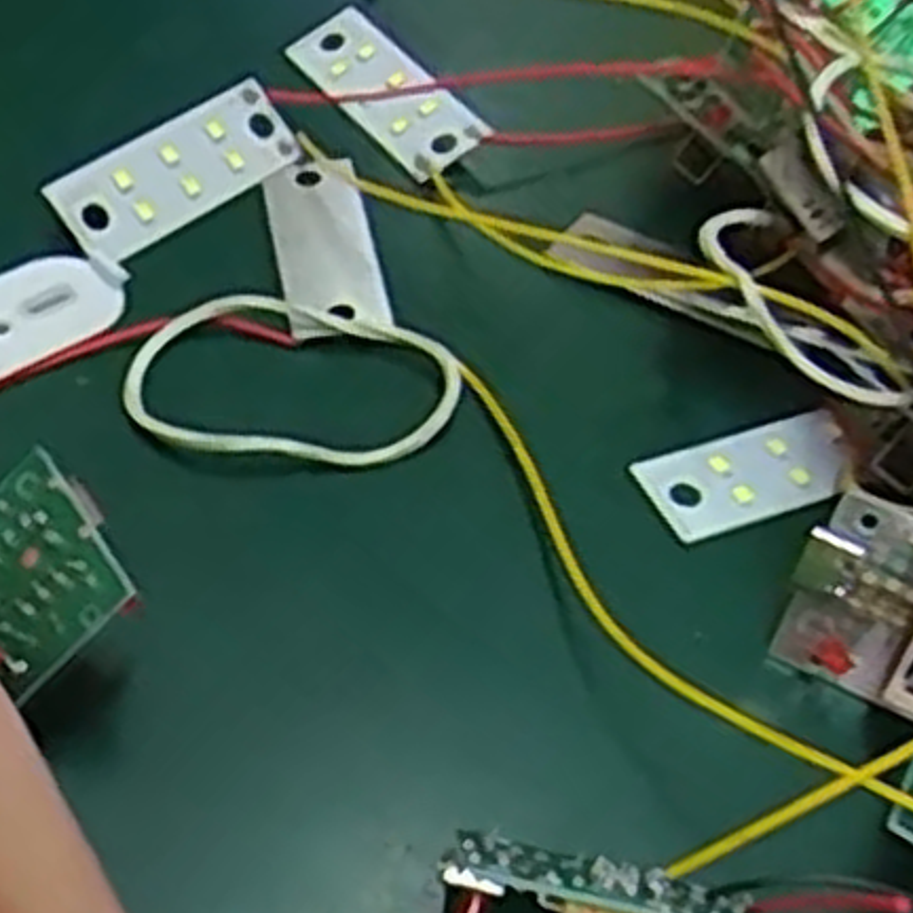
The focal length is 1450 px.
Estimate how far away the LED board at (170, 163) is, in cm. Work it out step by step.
Edge pixels: (70, 233), (277, 112)
True span ≈ 4.1 cm
Apparent span = √((277 - 70)² + (233 - 112)²) = 240 px
Distance from the camera = focal length · true span / apparent span = 1450 · 4.1 / 240 = 24.8 cm
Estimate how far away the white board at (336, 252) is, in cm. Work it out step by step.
Edge pixels: (287, 167), (328, 335)
True span ≈ 2.9 cm
Apparent span = √((328 - 287)² + (335 - 167)²) = 173 px
Distance from the camera = focal length · true span / apparent span = 1450 · 2.9 / 173 = 24.3 cm
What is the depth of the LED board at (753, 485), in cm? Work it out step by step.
Edge pixels: (651, 505), (848, 448)
True span ≈ 3.1 cm
Apparent span = √((848 - 651)² + (505 - 448)²) = 205 px
Distance from the camera = focal length · true span / apparent span = 1450 · 3.1 / 205 = 21.9 cm
